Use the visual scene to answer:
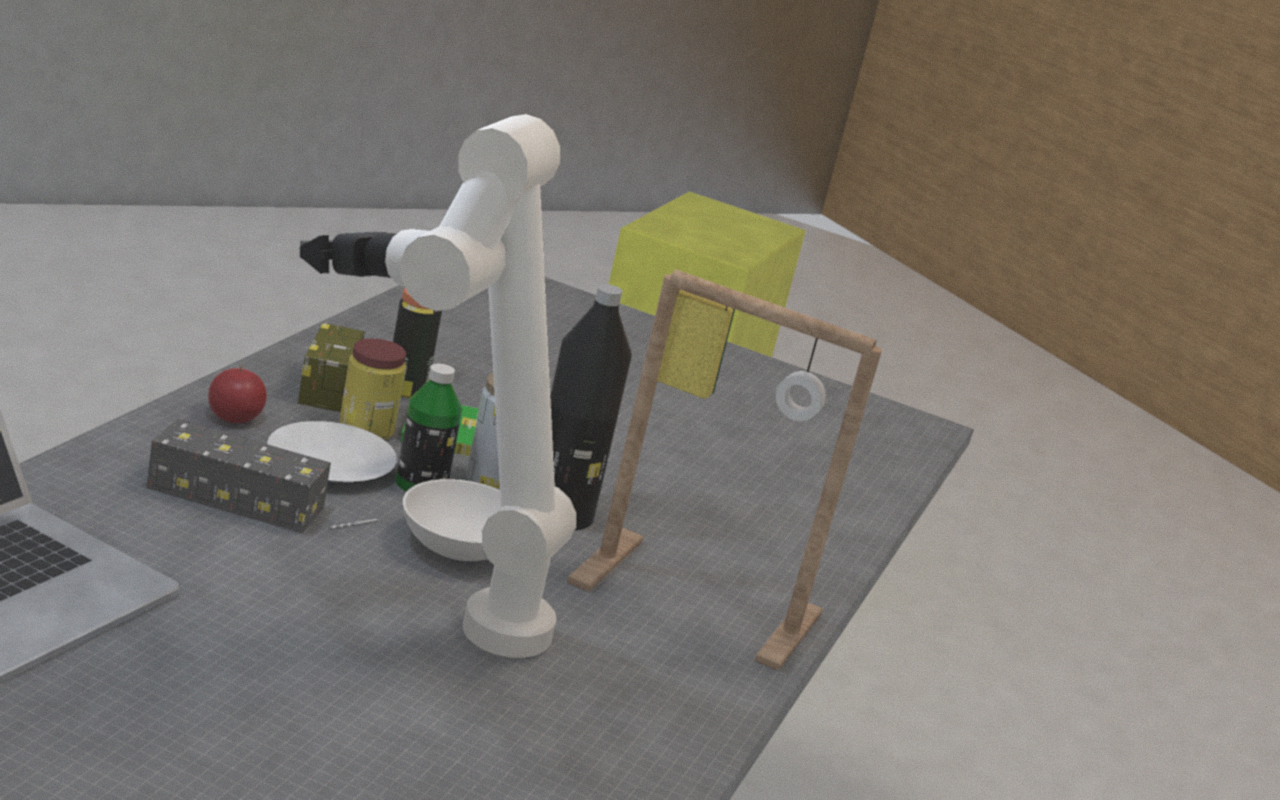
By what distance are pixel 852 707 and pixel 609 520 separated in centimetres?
162.0

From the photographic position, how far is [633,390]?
2.63 m

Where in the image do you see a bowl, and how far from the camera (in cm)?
(451, 516), 212.3 cm

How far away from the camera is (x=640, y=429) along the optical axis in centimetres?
204.2

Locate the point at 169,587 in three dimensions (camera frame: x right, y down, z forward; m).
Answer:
(-0.500, 0.199, 1.846)

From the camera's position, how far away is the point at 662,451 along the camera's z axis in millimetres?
2454

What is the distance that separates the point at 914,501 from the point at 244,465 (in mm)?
974

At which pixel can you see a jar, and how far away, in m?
[374,386], 2.246 m

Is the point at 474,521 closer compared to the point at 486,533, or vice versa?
the point at 486,533

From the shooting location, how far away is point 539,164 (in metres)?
1.72

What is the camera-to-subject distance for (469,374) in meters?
2.55

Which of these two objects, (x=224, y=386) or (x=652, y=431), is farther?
(x=652, y=431)

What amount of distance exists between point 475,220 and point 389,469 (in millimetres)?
570

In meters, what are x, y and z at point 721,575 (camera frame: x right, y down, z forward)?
(0.101, 0.218, 2.159)

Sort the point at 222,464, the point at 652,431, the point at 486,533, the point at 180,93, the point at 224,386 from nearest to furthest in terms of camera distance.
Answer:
the point at 486,533 < the point at 222,464 < the point at 224,386 < the point at 652,431 < the point at 180,93

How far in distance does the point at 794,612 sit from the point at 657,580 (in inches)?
7.17

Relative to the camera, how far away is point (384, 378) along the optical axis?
7.365 ft

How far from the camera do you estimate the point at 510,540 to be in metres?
1.84

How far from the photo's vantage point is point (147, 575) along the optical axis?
1858 millimetres
